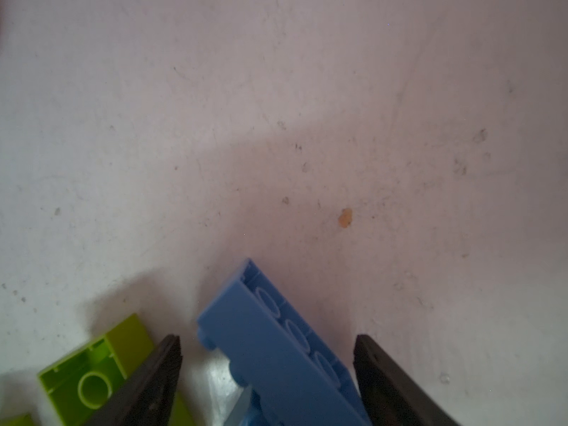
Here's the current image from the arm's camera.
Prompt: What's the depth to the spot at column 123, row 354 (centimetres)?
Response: 8.7

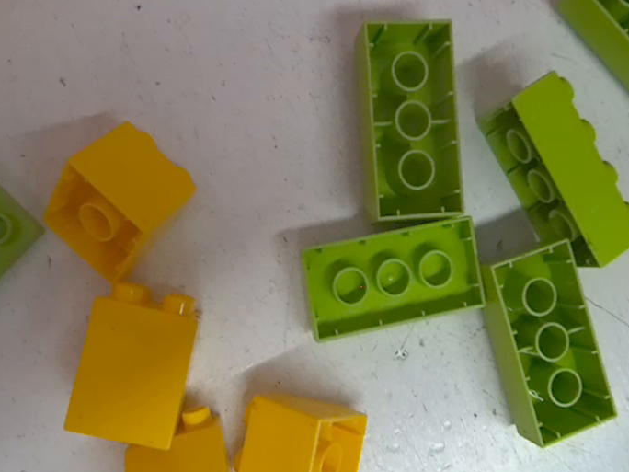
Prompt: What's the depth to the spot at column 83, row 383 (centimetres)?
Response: 18.7

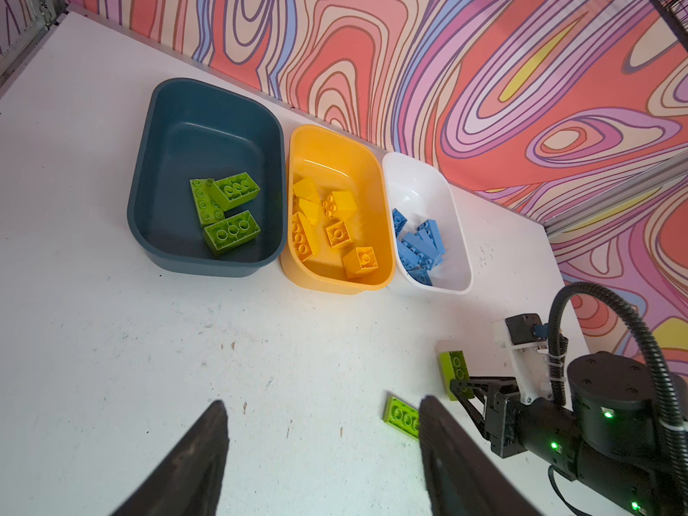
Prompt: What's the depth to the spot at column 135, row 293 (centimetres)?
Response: 29.7

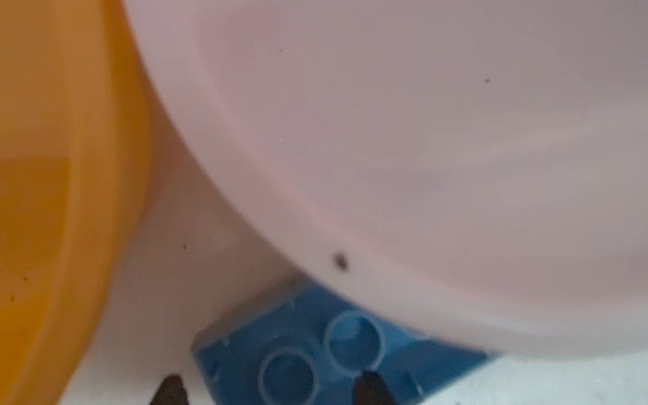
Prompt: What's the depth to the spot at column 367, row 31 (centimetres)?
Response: 11.6

